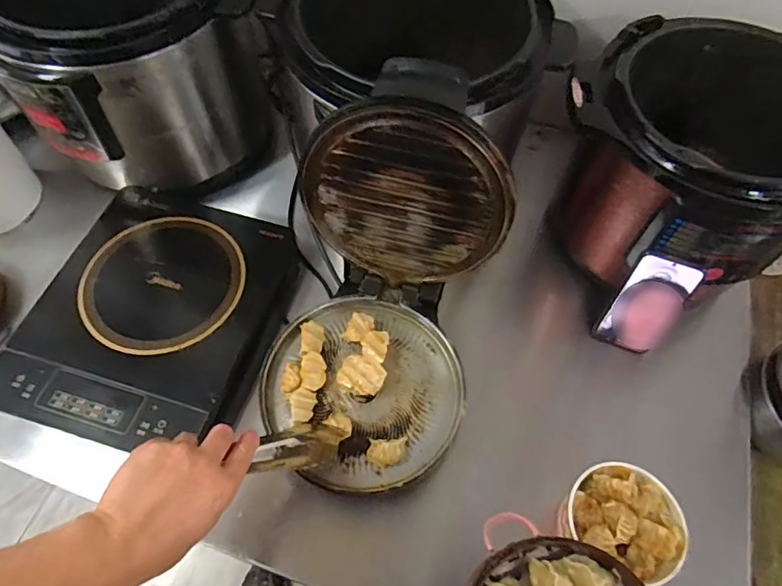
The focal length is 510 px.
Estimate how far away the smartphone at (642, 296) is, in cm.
66.8
